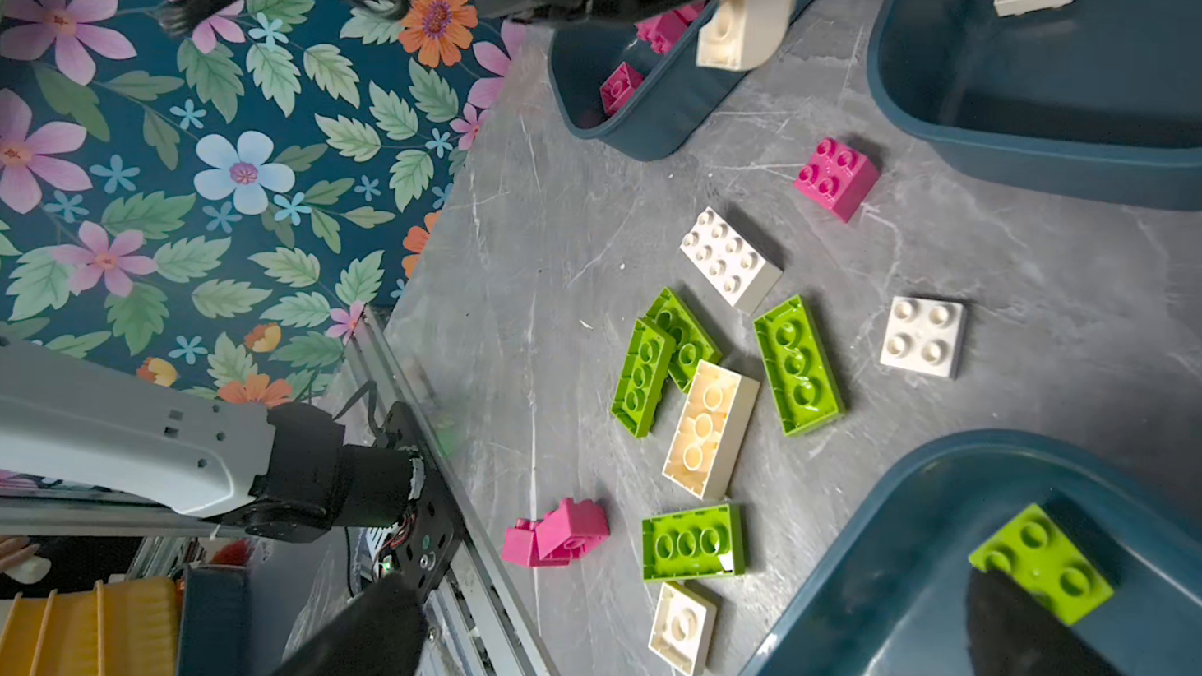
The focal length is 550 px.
With +z pointing forward from the camera, does the square green brick at column 1032, row 552 have the greater z coordinate compared with the magenta square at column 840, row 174?
Answer: no
Towing the magenta square and the square green brick at column 1032, row 552 away from the lens together, is the magenta square the trailing one?
Answer: no
Would a robot that believes the square green brick at column 1032, row 552 is further right than the magenta square in this view be mistaken?
Answer: no
If the image is revealed gradually from the bottom up, which of the magenta square or the square green brick at column 1032, row 552 appears first?
Answer: the square green brick
Sorting the magenta square and the square green brick at column 1032, row 552 by pixel x in ascending order, which comes first, the magenta square or the square green brick at column 1032, row 552?
Answer: the magenta square
